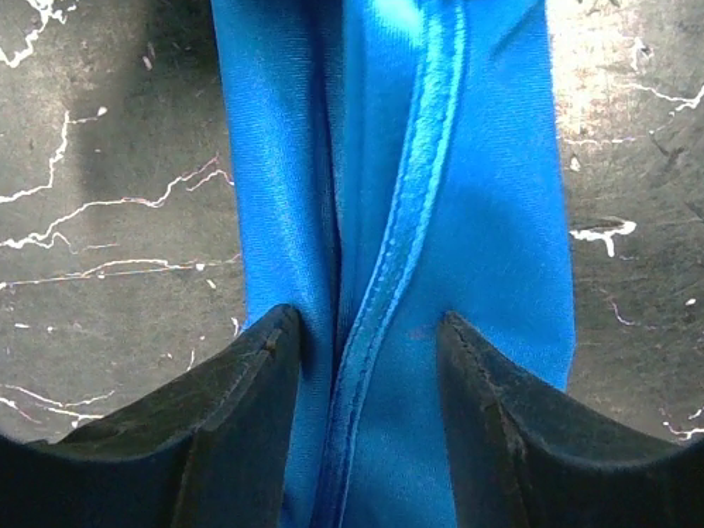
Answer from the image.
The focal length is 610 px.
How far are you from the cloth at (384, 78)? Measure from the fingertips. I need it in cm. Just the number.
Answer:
6.0
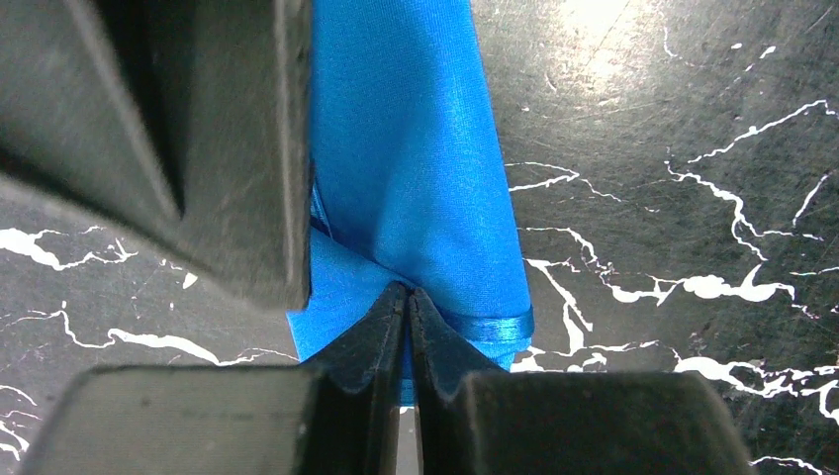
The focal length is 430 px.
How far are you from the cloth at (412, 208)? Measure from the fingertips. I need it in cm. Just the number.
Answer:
3.1
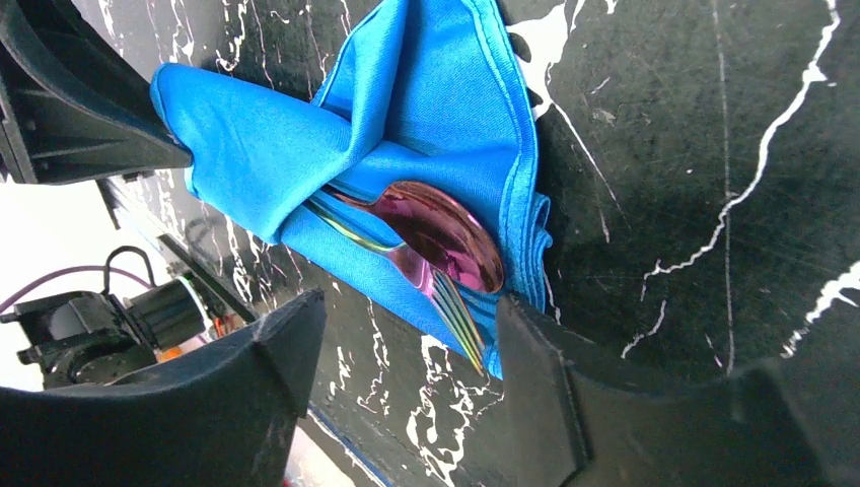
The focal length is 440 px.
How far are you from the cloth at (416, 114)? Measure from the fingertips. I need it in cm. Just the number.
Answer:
6.3
